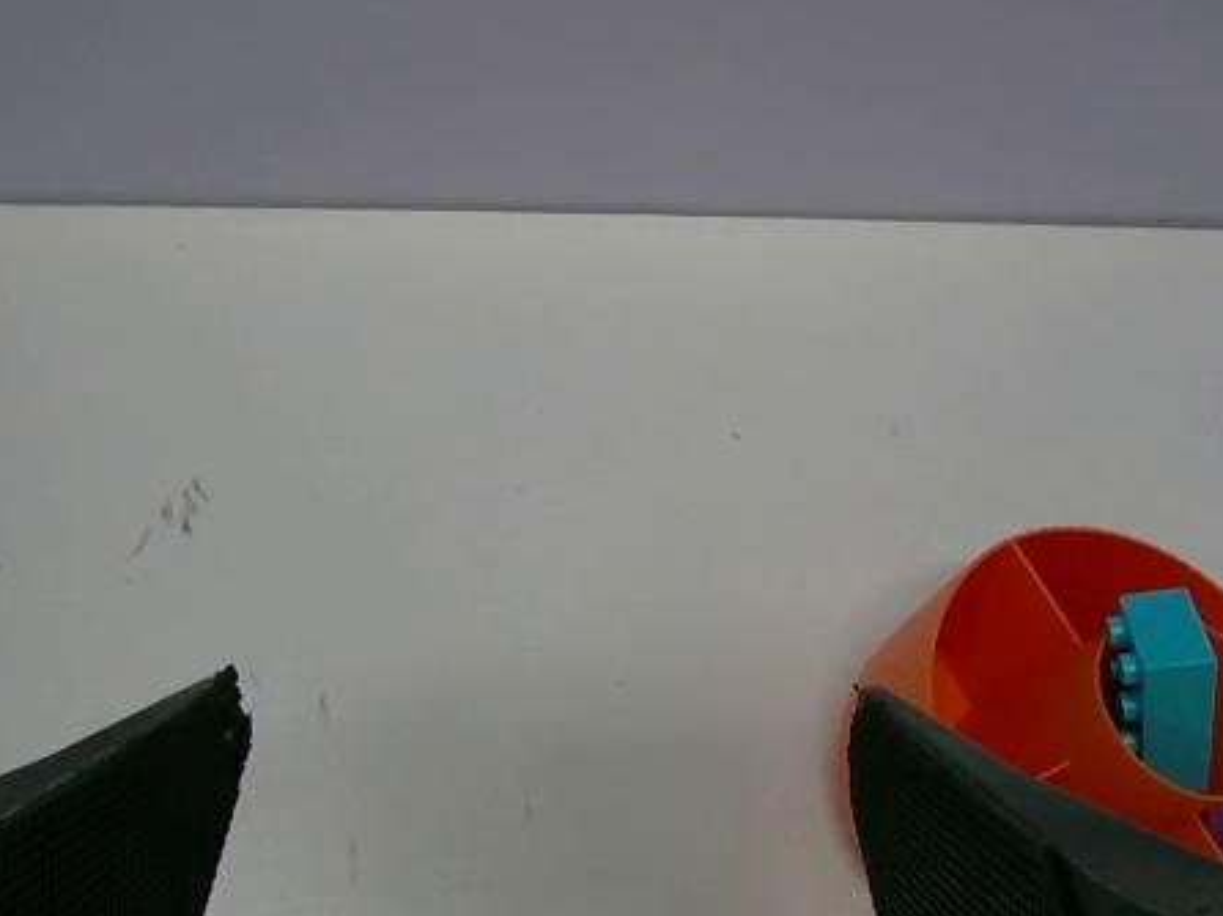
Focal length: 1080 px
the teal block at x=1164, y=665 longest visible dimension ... 5.8 cm
